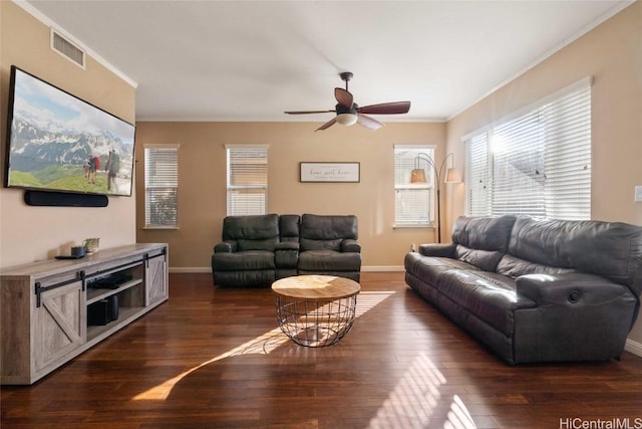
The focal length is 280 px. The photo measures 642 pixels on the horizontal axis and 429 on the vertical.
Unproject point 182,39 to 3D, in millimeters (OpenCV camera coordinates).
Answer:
(-1346, -1692, 2725)

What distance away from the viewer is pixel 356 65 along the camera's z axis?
10.5ft

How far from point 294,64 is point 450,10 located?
1621 mm

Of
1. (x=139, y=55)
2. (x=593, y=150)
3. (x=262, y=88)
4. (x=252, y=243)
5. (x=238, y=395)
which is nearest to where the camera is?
(x=238, y=395)

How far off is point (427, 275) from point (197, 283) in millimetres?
3366

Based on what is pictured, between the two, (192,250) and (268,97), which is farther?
(192,250)

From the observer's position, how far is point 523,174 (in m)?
3.42

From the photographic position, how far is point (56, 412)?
1.59m

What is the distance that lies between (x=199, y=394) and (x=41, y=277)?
131 cm

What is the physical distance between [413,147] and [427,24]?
9.34ft

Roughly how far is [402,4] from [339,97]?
947mm

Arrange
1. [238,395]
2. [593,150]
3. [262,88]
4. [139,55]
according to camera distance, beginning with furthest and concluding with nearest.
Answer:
[262,88], [139,55], [593,150], [238,395]

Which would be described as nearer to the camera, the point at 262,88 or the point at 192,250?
the point at 262,88

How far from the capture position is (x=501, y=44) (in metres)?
2.82

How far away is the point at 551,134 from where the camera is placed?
2975mm

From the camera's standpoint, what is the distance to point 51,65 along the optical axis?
98.1 inches

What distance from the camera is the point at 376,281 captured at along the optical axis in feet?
14.5

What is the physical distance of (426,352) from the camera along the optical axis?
7.40ft

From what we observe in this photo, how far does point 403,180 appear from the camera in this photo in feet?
17.2

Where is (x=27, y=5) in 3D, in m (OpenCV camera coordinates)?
(-2.35, -1.67, 2.26)

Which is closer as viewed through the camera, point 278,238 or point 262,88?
point 262,88

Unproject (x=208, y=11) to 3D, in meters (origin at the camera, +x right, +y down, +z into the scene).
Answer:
(-0.94, -1.68, 2.33)

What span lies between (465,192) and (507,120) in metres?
1.31
